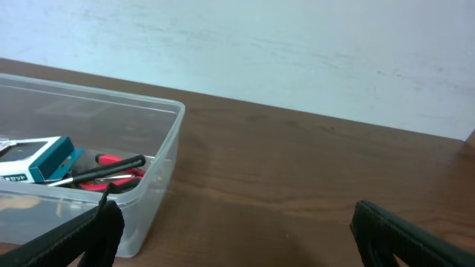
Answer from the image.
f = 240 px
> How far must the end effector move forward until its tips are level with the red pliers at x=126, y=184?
Around 0.17 meters.
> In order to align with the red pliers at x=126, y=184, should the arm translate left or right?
Left.
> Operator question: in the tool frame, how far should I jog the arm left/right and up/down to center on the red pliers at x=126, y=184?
Left by 0.14 meters; down by 0.11 meters.
